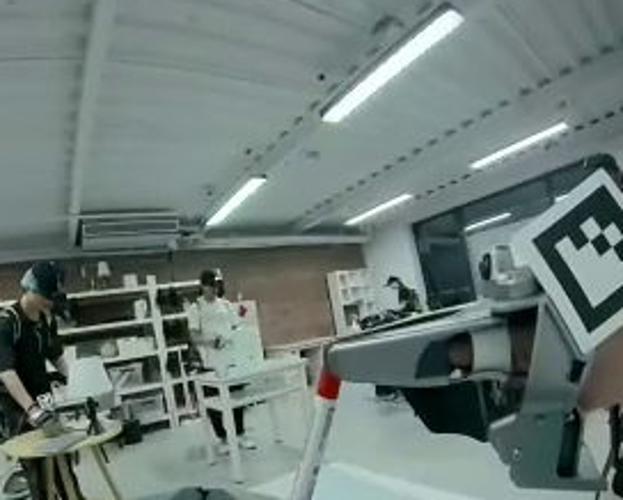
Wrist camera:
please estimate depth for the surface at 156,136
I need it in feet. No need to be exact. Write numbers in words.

Nine feet

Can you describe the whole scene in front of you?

I see a bright workshop-like room with a white ceiling, long strip lights and white shelves along the back wall. People in dark caps are working at tables around the room. Close to me on the right is a grey mechanical device with a square black-and-white marker attached.

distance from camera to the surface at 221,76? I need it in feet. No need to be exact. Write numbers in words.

Eight feet

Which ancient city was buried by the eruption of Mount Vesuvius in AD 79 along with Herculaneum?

Pompeii

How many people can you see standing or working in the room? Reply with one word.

Three

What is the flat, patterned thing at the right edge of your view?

A square black-and-white fiducial marker

